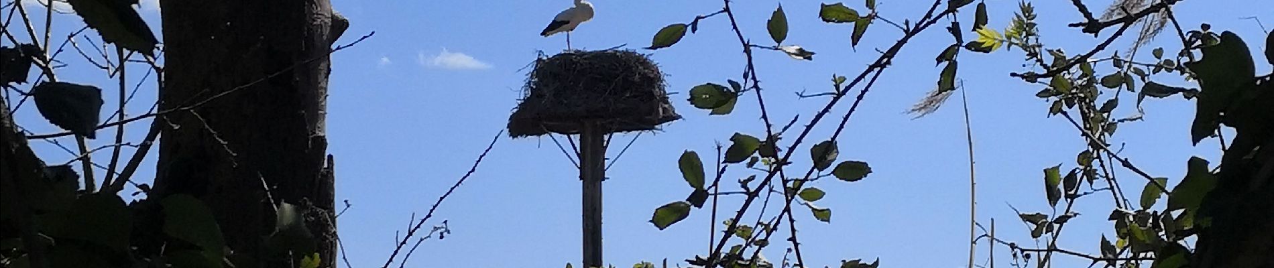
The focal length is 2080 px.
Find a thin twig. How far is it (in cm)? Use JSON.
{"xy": [216, 96], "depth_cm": 294.0}
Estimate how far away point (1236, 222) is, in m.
2.066
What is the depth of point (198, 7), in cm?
332.1
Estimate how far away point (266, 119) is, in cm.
330.3
